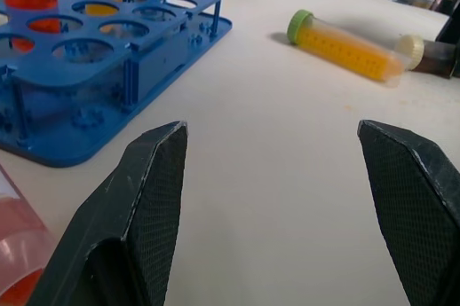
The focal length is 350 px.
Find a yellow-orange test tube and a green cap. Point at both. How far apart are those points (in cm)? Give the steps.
Yellow-orange test tube: at (316, 36), depth ≈ 33.3 cm
Green cap: at (298, 19), depth ≈ 33.8 cm
Offset in the image plane ≈ 2.4 cm
Depth offset = 33.8 - 33.3 = 0.5 cm
Distance = sqrt(offset in the image plane^2 + depth offset^2) = sqrt(2.4^2 + 0.5^2) = 2.5 cm
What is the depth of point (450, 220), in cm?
6.1
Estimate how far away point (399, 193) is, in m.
0.079
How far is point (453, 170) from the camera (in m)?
0.070
